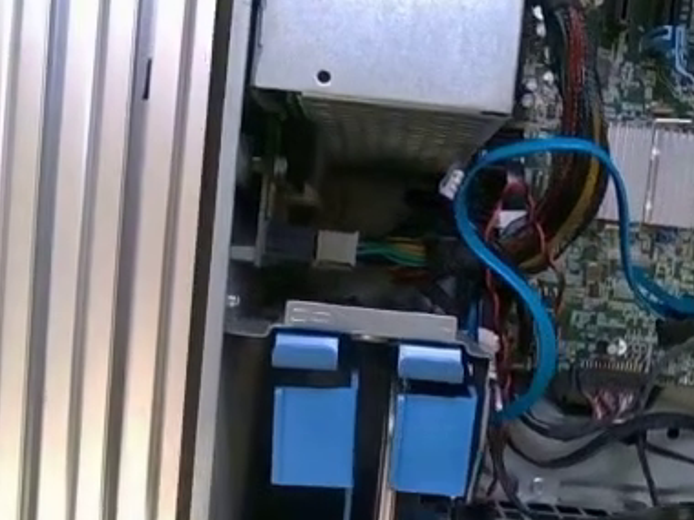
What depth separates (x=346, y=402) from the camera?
185mm

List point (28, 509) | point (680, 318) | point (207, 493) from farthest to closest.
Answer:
point (28, 509) > point (680, 318) > point (207, 493)

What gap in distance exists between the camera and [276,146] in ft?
0.665

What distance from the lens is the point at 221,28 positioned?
0.173 meters

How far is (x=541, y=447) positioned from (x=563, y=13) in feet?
0.627

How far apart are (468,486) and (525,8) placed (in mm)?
120

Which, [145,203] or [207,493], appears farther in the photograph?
[145,203]

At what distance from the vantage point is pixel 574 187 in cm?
25.5

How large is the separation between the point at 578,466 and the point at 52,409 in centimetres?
24.8

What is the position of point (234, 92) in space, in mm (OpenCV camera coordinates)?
(-26, -38, 172)

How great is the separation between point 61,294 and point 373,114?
20.8 centimetres

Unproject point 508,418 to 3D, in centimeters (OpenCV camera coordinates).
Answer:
(5.4, 5.3, 23.4)

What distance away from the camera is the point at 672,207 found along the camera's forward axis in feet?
1.016

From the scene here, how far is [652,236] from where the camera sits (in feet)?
1.042

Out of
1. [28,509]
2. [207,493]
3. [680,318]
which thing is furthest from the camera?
[28,509]

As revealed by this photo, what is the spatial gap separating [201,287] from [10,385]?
0.208 m

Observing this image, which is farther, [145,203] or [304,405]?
[145,203]

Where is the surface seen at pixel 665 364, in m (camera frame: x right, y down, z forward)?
(0.144, 0.047, 0.317)

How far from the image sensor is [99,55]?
34.1 cm

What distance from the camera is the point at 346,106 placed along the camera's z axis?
18.5cm

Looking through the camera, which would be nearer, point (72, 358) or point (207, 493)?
point (207, 493)

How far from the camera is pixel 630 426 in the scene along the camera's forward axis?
1.026 feet

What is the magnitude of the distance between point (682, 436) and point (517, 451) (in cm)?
8.0
